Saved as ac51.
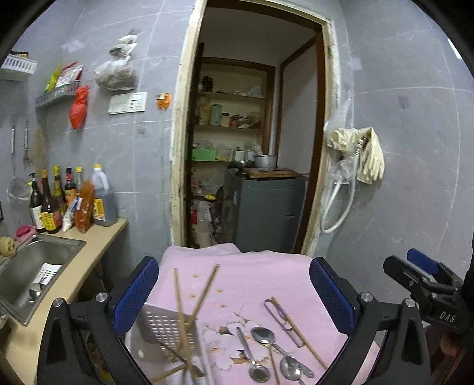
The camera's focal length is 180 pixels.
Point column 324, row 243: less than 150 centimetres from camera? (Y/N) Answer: Y
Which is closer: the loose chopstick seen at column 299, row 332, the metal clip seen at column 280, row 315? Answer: loose chopstick
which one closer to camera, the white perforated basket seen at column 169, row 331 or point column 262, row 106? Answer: white perforated basket seen at column 169, row 331
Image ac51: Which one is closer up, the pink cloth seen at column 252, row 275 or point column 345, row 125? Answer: pink cloth seen at column 252, row 275
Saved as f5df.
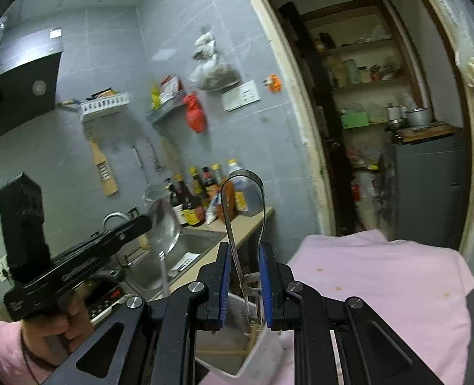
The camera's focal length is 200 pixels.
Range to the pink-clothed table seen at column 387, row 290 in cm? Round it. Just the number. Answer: 30
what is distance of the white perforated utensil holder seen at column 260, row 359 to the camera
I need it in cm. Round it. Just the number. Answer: 21
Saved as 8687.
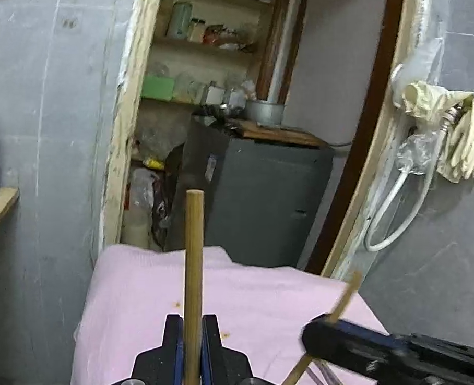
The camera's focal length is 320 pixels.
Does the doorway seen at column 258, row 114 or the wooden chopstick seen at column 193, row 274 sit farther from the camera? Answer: doorway
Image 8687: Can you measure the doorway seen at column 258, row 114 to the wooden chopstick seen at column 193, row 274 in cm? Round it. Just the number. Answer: 140
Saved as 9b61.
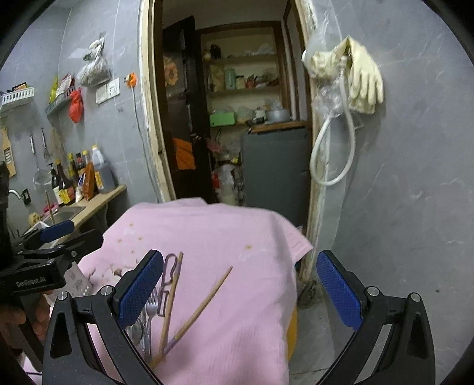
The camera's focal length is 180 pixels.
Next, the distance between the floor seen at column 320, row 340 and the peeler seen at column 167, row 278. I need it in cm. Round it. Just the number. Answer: 94
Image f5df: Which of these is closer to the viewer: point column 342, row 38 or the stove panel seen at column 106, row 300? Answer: stove panel seen at column 106, row 300
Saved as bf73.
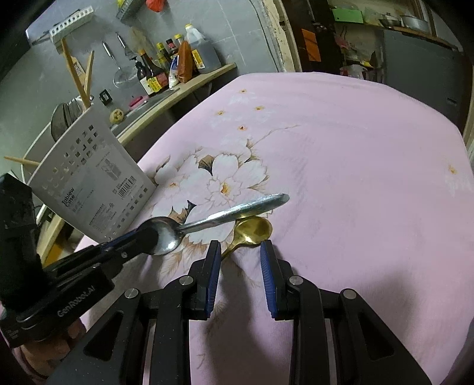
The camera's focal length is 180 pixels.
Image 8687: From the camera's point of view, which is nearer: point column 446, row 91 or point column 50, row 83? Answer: point column 50, row 83
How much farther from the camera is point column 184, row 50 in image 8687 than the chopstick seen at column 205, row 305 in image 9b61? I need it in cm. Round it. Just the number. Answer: 162
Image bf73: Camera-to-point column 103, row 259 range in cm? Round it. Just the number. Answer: 10
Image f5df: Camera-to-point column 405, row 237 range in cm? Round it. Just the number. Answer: 87
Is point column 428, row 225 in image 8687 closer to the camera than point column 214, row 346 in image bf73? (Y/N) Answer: N
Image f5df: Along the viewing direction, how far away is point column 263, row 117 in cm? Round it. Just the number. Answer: 76
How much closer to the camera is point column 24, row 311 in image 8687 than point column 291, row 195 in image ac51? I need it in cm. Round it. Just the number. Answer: 55
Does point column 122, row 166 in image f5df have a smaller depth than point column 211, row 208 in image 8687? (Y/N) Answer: Y
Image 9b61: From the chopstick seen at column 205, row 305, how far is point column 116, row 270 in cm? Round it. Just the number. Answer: 23
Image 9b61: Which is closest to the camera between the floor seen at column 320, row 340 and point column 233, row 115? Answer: floor seen at column 320, row 340
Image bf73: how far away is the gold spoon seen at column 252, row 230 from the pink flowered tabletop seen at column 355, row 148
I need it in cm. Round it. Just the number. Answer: 13
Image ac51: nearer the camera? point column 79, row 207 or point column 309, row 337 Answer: point column 309, row 337
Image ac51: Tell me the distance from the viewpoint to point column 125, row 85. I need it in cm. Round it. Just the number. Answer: 51
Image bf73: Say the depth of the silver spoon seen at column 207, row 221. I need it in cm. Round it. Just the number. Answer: 16
